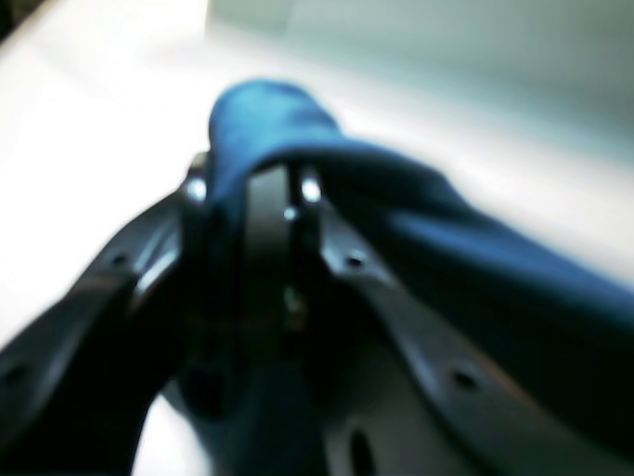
Input: nearer the camera? pixel (x=108, y=61) or pixel (x=544, y=105)
Use a full sentence.
Output: In the comparison between pixel (x=108, y=61) and pixel (x=544, y=105), the closer to the camera is pixel (x=108, y=61).
Input: Quick one: depth of pixel (x=515, y=424)? Use a full sentence.
Output: The camera is separated from pixel (x=515, y=424) by 2.4 inches.
Input: closest to cam between pixel (x=536, y=38) and pixel (x=124, y=88)? Use a full sentence.
Output: Between pixel (x=536, y=38) and pixel (x=124, y=88), the lens is nearest to pixel (x=124, y=88).
Input: What's the camera depth reading for pixel (x=141, y=23)? Use a full sentence.
Output: The range from the camera to pixel (x=141, y=23) is 25.5 inches.
Input: please estimate depth for pixel (x=407, y=332)
Use a full sentence.
Output: The z-distance from the camera to pixel (x=407, y=332) is 2.9 inches.
